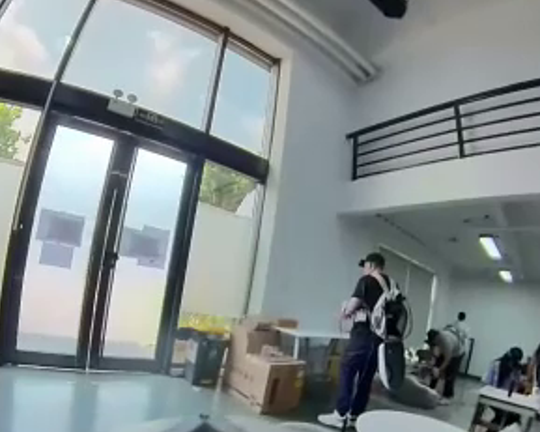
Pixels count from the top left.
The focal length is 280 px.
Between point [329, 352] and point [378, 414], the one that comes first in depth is point [378, 414].
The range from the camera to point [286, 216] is 336 centimeters.
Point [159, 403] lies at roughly 176 centimeters from the camera.
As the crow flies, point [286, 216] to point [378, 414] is 259 centimeters.
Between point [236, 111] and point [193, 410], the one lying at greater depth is point [236, 111].
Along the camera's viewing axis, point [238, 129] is 347 centimeters out.
